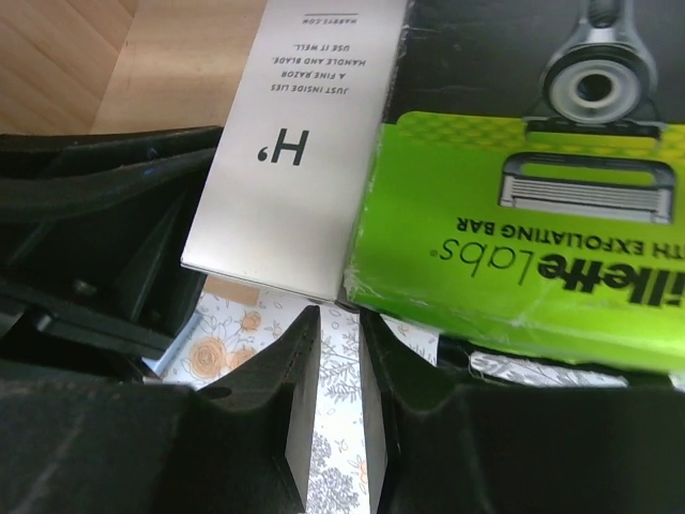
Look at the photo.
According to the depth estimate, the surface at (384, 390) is eight centimetres from the camera.
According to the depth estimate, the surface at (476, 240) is nine centimetres from the camera.
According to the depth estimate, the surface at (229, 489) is four centimetres from the camera.
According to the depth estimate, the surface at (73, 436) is three centimetres from the camera.
